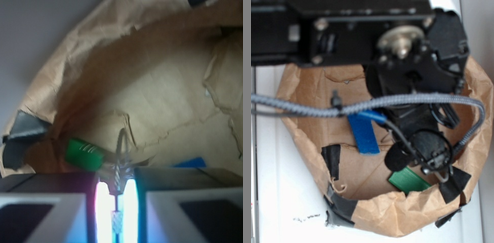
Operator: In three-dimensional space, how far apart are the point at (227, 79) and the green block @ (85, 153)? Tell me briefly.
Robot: Estimated: 18 cm.
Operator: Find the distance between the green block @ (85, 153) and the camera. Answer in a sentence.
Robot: I'd estimate 20 cm.
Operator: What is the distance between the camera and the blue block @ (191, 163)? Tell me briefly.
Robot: Approximately 19 cm.
